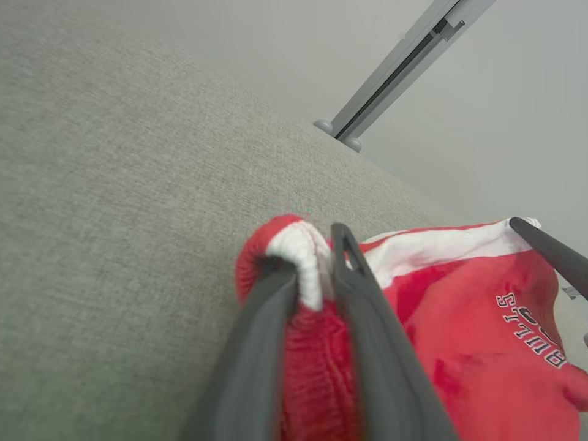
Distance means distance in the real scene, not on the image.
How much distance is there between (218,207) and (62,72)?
97 millimetres

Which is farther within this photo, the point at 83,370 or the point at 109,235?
the point at 109,235

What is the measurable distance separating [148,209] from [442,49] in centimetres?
52.7

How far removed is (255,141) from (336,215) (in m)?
0.072

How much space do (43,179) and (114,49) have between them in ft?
0.352

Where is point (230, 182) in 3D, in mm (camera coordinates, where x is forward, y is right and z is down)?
(163, -33, -20)

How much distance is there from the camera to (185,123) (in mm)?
171

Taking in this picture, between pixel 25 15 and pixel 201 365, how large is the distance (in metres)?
0.197

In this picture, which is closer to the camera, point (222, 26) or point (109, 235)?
point (109, 235)

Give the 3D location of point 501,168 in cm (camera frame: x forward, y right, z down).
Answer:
(60.8, 45.8, -11.5)

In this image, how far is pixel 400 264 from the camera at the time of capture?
0.173 metres

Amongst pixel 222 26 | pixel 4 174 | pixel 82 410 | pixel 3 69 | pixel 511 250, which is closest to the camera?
pixel 82 410

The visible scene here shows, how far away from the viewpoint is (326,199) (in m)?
0.202

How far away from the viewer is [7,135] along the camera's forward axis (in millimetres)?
115

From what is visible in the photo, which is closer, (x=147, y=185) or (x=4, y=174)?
(x=4, y=174)

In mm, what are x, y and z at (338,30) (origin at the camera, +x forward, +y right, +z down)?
(447, 68, -296)

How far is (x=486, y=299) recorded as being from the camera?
7.59 inches

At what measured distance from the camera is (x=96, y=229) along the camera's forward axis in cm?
11.3

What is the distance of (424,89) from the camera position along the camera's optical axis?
50.8cm

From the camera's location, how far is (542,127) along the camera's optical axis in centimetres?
52.9

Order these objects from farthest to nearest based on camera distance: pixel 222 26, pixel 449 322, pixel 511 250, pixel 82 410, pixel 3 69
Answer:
pixel 222 26
pixel 511 250
pixel 449 322
pixel 3 69
pixel 82 410

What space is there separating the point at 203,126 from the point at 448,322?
0.179m

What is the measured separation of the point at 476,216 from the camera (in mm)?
720
